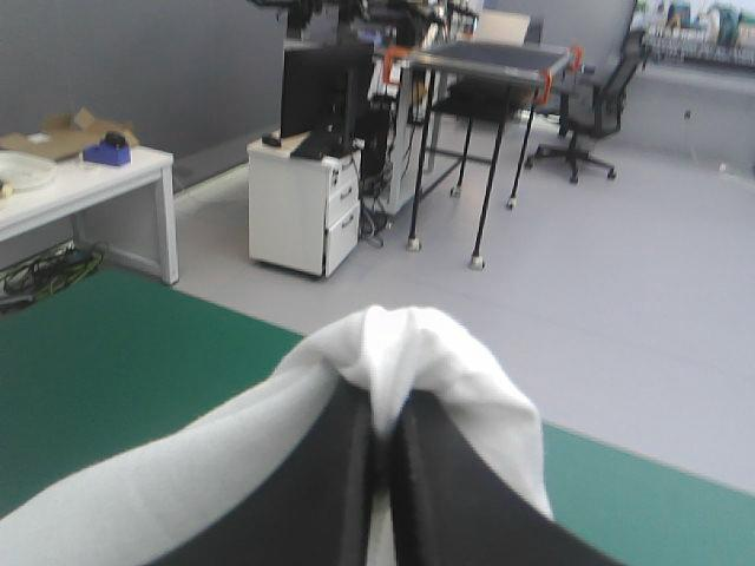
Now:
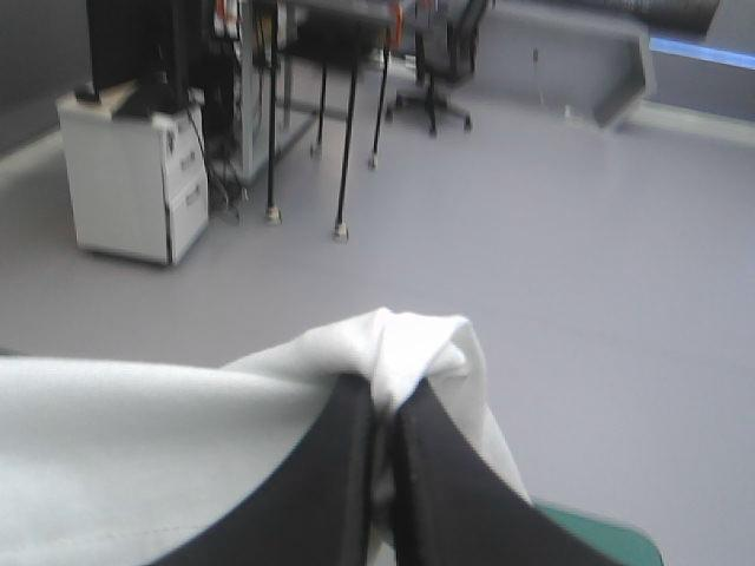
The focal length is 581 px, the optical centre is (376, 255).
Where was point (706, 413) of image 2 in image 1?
out of view
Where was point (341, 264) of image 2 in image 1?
[477, 290]
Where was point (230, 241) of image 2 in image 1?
[376, 260]
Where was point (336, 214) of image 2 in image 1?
[474, 246]
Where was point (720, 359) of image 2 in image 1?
out of view
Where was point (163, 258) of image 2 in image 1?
[318, 271]
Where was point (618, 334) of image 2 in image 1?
out of view
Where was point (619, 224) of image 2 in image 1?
out of view
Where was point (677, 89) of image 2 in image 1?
out of view
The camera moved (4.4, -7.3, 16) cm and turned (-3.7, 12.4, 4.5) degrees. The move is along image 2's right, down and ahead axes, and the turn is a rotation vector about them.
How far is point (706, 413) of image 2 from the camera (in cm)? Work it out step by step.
Same point in image 1: out of view, so can't triangulate
Estimated depth ~ 218.2 cm
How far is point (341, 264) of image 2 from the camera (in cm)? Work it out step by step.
Same point in image 1: (477, 290)
Lens distortion: small
Corrected for the turn = (477, 290) rotated by (3.7, -12.4, -4.5) degrees = (351, 249)
Shift in y = 249 - 264 = -15 px
Pixels from centre = 249 - 255 = -6 px
Depth = (focal length * move down - pixels from centre * move ahead) / shift = (581 * (-7.3) - (-6) * 16) / (-15) = (-4241.3 - (-96)) / (-15) = -4145.3 / (-15) = 276.4 cm
